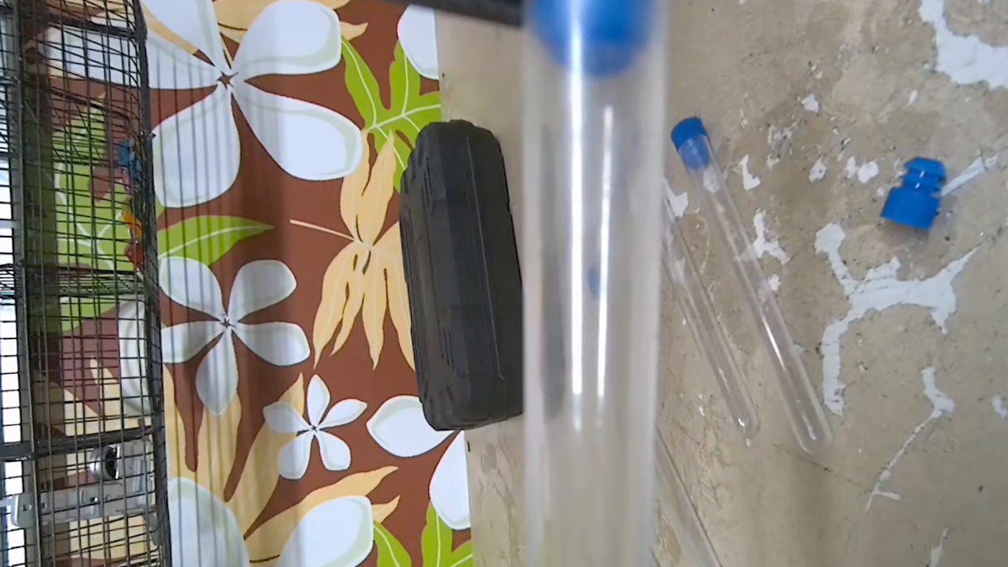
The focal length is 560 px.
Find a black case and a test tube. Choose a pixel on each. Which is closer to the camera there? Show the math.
Black case: at (458, 228), depth ≈ 45.5 cm
Test tube: at (709, 196), depth ≈ 28.1 cm
Comparison: 28.1 < 45.5
Answer: test tube
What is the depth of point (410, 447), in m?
0.627
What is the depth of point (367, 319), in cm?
61.4
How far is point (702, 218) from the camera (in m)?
0.287
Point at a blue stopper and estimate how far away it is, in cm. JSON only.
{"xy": [913, 203], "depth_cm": 18.5}
